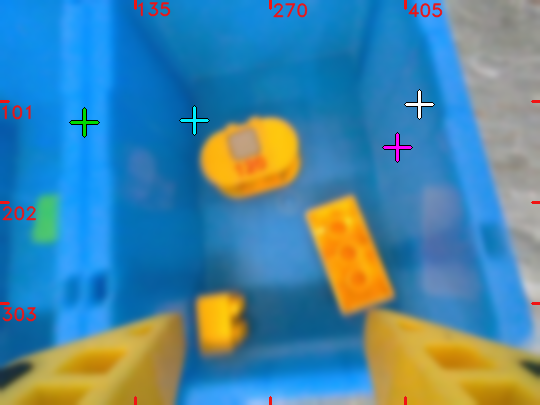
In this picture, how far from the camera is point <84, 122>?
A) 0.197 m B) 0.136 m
B
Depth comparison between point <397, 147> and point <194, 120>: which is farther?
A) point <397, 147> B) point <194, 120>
B
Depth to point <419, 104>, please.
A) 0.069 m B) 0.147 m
B
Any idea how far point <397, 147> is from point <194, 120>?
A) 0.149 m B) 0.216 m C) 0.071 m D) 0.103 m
A
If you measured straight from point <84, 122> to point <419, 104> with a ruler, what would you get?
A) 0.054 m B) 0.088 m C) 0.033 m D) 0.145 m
D
